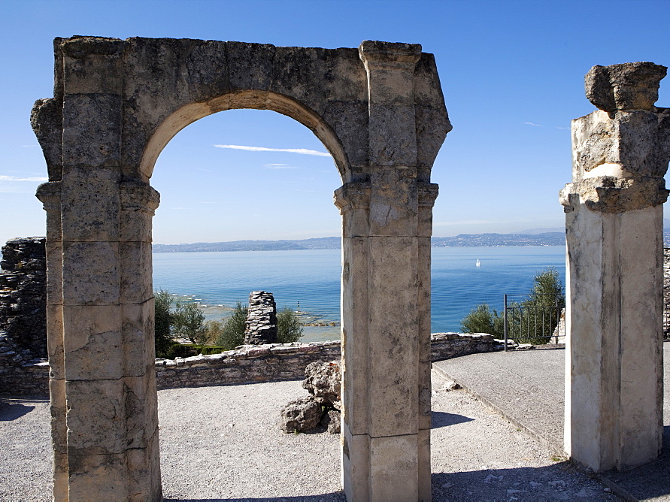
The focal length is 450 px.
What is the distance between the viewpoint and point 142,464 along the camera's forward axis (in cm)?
437

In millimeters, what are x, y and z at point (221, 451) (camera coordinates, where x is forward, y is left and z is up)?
(6653, 1656, -2928)

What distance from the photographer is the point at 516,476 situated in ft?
18.0

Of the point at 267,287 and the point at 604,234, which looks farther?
the point at 267,287

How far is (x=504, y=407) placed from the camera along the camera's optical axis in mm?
7529

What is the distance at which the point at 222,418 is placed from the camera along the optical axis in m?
8.06

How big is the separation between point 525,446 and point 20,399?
9.67m

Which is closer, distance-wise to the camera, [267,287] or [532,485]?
[532,485]

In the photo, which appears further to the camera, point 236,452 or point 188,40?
point 236,452

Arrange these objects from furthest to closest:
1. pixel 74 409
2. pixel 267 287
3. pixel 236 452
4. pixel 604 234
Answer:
pixel 267 287 > pixel 236 452 > pixel 604 234 > pixel 74 409

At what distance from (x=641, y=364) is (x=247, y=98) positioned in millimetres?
5338

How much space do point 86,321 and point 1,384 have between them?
24.8 ft

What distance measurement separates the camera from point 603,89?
5.24 m

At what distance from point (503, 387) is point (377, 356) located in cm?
515

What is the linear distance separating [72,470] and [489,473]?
4622 millimetres

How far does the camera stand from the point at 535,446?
628cm

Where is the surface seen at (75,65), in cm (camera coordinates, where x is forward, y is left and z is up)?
(419, 237, 170)

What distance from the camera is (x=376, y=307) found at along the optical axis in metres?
4.49

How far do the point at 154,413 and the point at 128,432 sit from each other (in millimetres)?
429

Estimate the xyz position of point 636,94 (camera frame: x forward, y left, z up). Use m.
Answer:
(5.14, -3.46, 1.80)

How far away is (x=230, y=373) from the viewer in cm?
1026

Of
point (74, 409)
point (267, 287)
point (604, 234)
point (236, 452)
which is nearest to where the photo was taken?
point (74, 409)

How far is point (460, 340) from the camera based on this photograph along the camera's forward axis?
11395 millimetres
